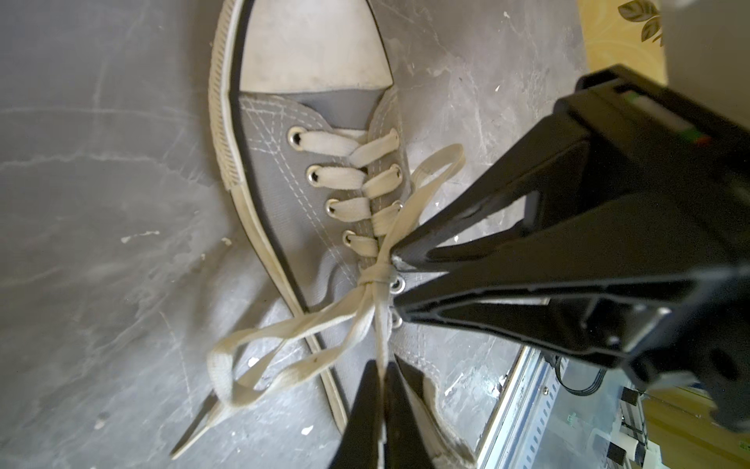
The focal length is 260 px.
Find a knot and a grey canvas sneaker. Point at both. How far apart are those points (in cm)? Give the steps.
Knot: at (379, 274), depth ≈ 11.5 cm
Grey canvas sneaker: at (306, 119), depth ≈ 10.6 cm
Gap in the image plane ≈ 6.7 cm
Depth gap = 11.5 - 10.6 = 0.9 cm
Total distance = √(gap in the image plane² + depth gap²) = √(6.7² + 0.9²) = 6.8 cm
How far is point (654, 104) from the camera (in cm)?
8.1
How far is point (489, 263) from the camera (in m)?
0.08
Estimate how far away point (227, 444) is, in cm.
13.0
